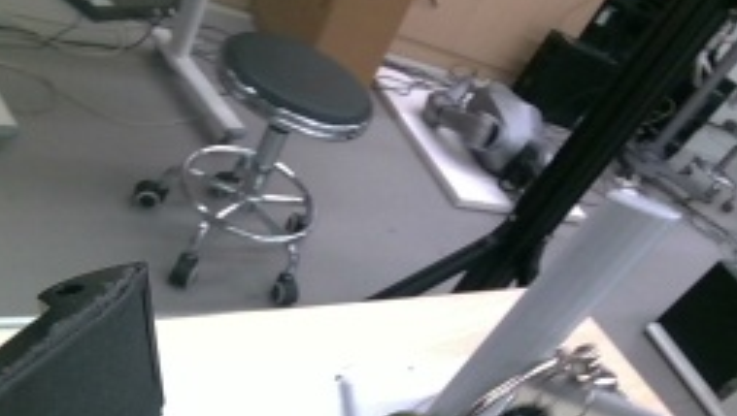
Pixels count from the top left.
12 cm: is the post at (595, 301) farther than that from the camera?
Yes
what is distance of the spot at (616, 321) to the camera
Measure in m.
2.036 m
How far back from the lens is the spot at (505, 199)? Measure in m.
2.247 m
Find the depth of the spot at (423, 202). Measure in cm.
205.2 cm
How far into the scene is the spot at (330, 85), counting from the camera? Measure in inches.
50.2 in
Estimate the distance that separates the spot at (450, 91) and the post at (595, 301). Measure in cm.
248.2 cm
